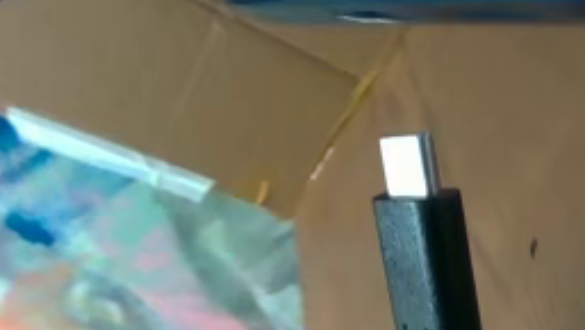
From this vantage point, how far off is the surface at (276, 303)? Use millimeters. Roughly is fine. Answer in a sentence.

From the lens, the surface at (276, 303) is about 1070 mm away.

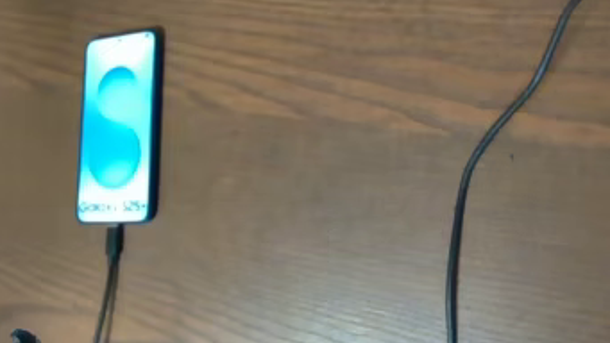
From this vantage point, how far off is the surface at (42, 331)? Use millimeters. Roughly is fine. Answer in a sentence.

From the lens, the surface at (42, 331) is about 495 mm away.

